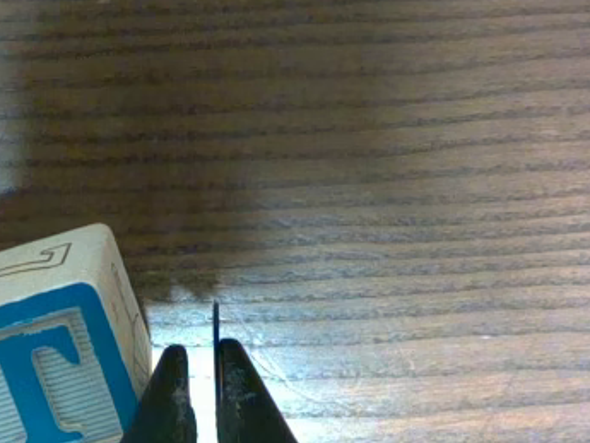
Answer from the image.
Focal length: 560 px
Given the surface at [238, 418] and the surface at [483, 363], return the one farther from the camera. the surface at [483, 363]
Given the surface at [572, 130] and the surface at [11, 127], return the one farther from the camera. the surface at [572, 130]
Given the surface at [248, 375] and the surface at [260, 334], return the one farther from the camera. the surface at [260, 334]
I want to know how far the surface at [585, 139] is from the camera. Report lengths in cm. about 12.0 centimetres
